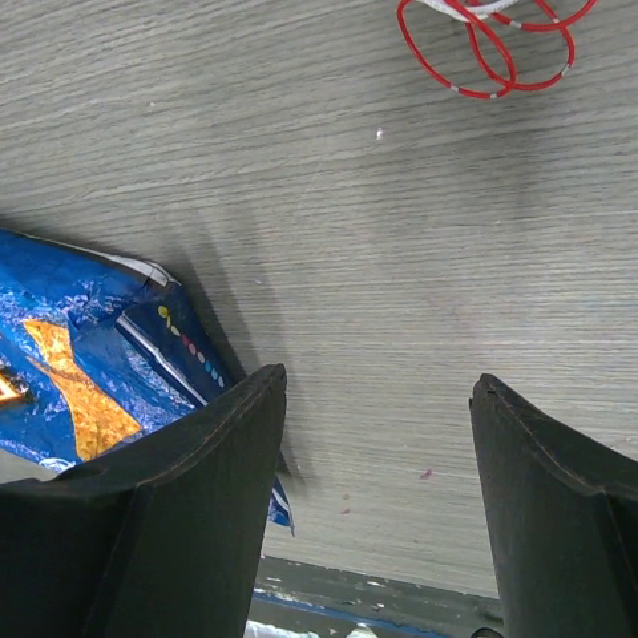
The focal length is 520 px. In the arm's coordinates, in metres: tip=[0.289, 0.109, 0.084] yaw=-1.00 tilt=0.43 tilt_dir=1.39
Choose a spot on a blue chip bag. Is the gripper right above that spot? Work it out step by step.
Blue chip bag: at (87, 352)
Spot straight below the gripper: (435, 272)
Error right in the image: about -0.154 m
Error up in the image: about -0.050 m
Image right, in the arm's axes = (cos(yaw), sin(yaw)) = (cos(-1.00), sin(-1.00)) = (0.540, -0.841)
Image up, in the arm's axes = (-sin(yaw), cos(yaw)) = (0.841, 0.540)
Move = error right * image right + error up * image up = -0.154 * (0.540, -0.841) + (-0.050) * (0.841, 0.540) = (-0.125, 0.103) m
Target = tip + move = (0.289, 0.109) + (-0.125, 0.103) = (0.164, 0.212) m
Length of the move = sqrt((-0.125)^2 + 0.103^2) = 0.162 m
Lined up (within 0.02 m)? 0.162 >= 0.02, so no
